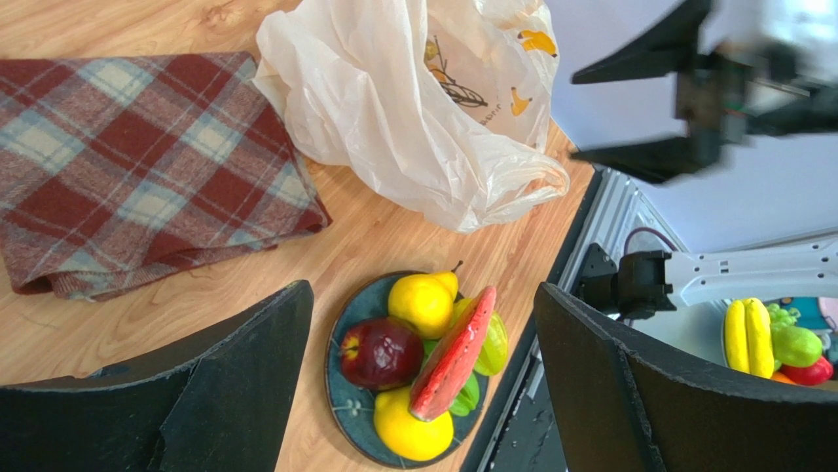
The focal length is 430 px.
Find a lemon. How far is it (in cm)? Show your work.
Location: (417, 440)
Edge pixels: (374, 402), (446, 449)
Span in the image = sqrt((446 - 374)**2 + (449 - 402)**2) = 86 px
Real span ~ 8.9 cm
Distance = focal length * real span / span in the image = 430 * 8.9 / 86 = 44.5 cm
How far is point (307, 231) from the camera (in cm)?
43.2
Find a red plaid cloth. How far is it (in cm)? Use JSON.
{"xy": [155, 181], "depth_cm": 38.0}
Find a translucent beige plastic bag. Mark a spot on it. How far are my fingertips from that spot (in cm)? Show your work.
Where the fingertips would meet: at (422, 294), depth ~ 14.9 cm
Translucent beige plastic bag: at (406, 82), depth ~ 35.7 cm
Ahead = object depth - fingertip depth = 35.7 - 14.9 = 20.8 cm
Right of the fingertips ~ -1.5 cm
Down from the fingertips ~ -15.1 cm
Distance = sqrt(ahead**2 + right**2 + down**2) = sqrt(20.8**2 + (-1.5)**2 + (-15.1)**2) = 25.7 cm
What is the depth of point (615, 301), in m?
0.607
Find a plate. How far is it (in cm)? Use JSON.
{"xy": [353, 400], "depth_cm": 43.8}
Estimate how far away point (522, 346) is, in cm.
61.1
